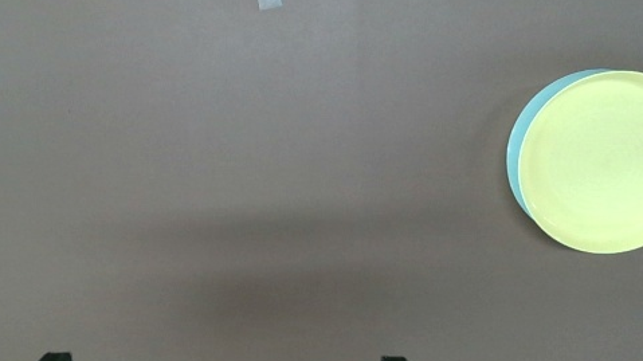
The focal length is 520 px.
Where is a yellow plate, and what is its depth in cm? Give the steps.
Pixel: (603, 148)
Edge pixels: (602, 73), (602, 252)
Size in the image = 252 - 73 = 179 px
Actual size ≈ 19.0 cm
Depth = focal length * actual size / size in the image = 520 * 19.0 / 179 = 55.2 cm
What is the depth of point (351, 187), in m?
0.570
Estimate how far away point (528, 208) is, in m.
0.536
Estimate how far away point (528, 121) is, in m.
0.534
